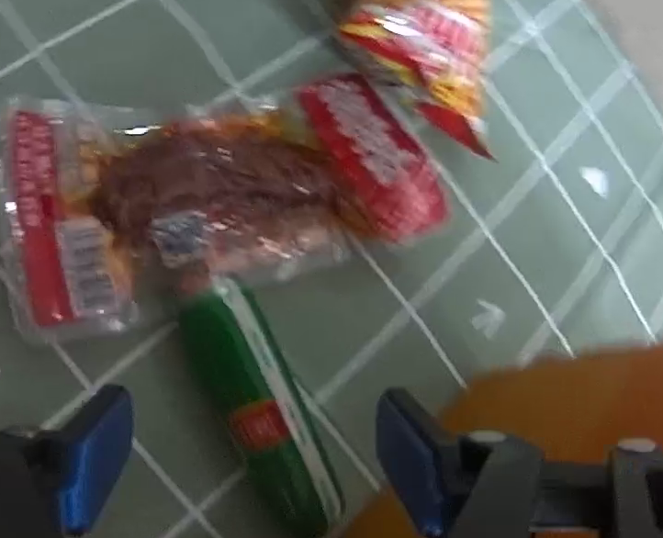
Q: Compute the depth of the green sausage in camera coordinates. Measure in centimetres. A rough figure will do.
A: 19
